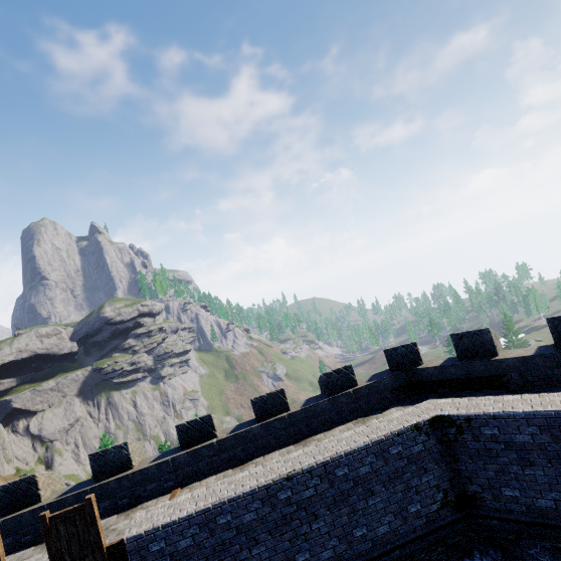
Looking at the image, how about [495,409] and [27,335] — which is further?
[27,335]

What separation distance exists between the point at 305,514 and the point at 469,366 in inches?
299

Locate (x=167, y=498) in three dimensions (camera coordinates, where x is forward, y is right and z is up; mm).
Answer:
(10976, -3711, -7268)

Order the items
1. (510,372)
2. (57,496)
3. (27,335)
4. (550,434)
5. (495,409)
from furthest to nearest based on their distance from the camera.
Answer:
(27,335)
(57,496)
(510,372)
(495,409)
(550,434)

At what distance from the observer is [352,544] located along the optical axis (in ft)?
26.1

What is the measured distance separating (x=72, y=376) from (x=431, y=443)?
3623 inches

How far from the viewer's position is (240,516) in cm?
782

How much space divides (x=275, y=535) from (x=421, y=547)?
3.81 meters

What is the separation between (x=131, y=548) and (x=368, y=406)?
8535mm

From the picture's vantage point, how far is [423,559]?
840cm

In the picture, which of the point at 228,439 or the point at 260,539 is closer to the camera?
the point at 260,539

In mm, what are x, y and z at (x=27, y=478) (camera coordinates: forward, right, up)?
(11337, -8461, -6685)

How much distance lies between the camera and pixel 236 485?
8.24 metres

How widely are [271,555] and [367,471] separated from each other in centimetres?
299

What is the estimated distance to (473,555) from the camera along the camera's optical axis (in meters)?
8.38

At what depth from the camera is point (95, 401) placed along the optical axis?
81.5 meters

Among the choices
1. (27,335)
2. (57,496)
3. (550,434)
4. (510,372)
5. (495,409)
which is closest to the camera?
(550,434)

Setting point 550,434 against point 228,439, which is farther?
point 228,439

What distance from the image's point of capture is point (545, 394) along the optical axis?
7.65m

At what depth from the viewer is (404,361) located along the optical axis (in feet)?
42.4

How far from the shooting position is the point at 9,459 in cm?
6620

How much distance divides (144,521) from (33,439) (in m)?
85.7

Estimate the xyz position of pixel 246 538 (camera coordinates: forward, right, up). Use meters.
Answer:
(7.78, -0.77, -6.16)
